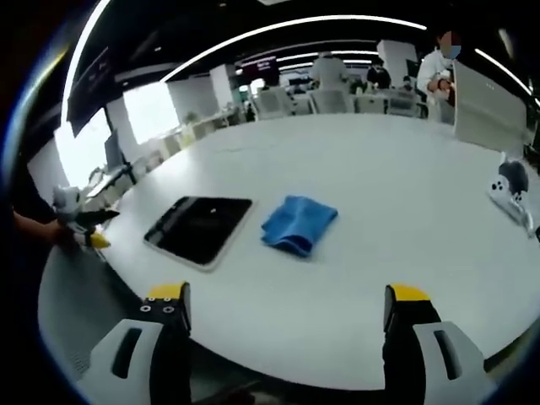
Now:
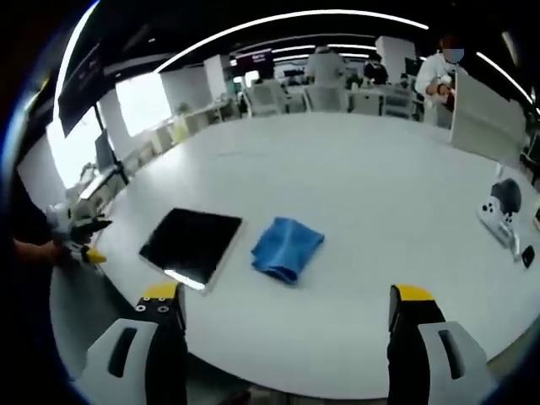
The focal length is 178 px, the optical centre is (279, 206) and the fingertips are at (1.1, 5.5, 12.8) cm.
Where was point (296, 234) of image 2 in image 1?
[308, 209]
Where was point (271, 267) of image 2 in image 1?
[283, 237]
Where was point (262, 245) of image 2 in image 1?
[273, 222]
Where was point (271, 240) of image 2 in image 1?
[281, 217]
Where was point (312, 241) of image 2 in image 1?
[325, 216]
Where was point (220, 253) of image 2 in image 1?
[228, 232]
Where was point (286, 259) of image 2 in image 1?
[300, 229]
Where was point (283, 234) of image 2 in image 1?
[294, 213]
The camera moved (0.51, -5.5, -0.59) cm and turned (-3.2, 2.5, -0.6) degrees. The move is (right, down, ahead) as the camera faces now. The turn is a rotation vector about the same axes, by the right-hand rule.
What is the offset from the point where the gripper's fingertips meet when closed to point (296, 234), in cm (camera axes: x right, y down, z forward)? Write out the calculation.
In image 1: (308, 209)
Lens distortion: small
With the camera's turn undone = (308, 209) rotated by (3.2, -2.5, 0.6) degrees = (300, 199)
Parallax in y = 199 − 234 = -35 px
Pixels from centre = 199 − 206 = -7 px
Depth = (focal length × move down − pixels from centre × move ahead) / parallax = (178 × (-5.5) − (-7) × (-0.59)) / (-35) = (-979 − 4.13) / (-35) = -983.13 / (-35) = 28.1 cm
Right of the camera = (x − centre x) × depth / focal length = (296 − 279) × 28.1 / 178 = 2.7 cm
Down from the camera = (y − centre y) × depth / focal length = (234 − 206) × 28.1 / 178 = 4.4 cm
Offset = (right, down, depth) − fingertips = (2.7, 4.4, 28.1) − (1.1, 5.5, 12.8) = (1.6, -1.1, 15.3) cm
Between the fingers? no
